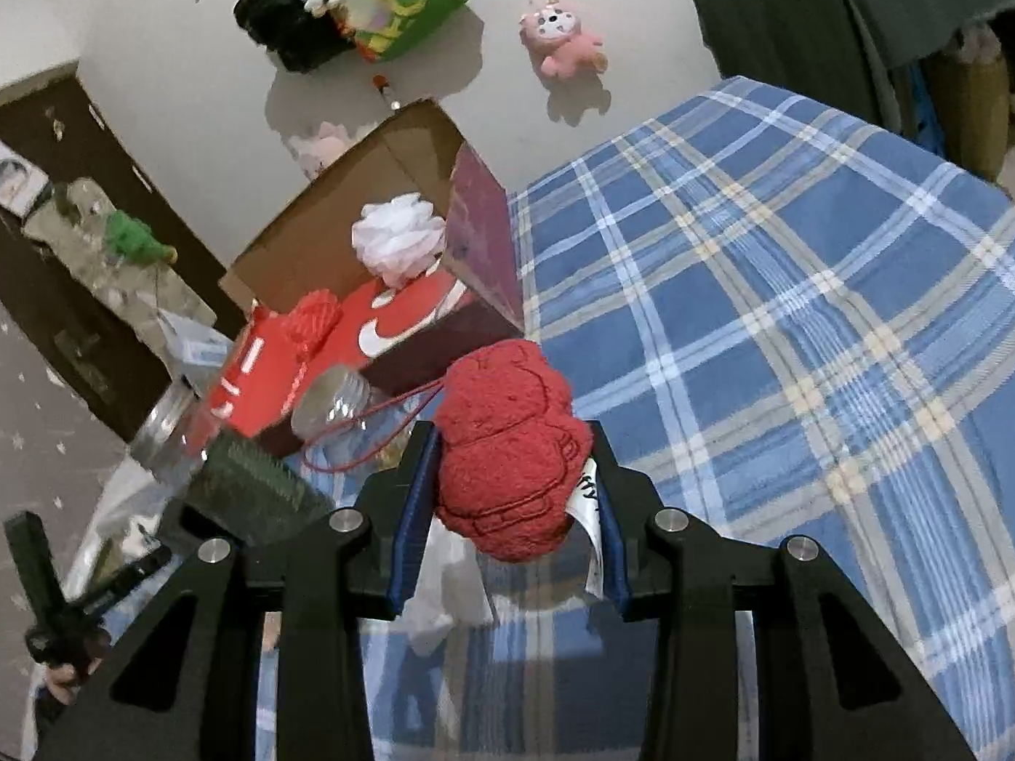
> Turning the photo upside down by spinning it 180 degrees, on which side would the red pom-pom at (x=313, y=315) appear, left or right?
Right
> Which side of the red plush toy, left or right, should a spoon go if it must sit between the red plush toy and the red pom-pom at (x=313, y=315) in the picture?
Left
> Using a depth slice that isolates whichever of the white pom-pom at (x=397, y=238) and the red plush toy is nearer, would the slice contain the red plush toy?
Yes
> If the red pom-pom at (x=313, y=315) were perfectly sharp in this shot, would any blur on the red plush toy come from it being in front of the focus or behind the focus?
In front of the focus
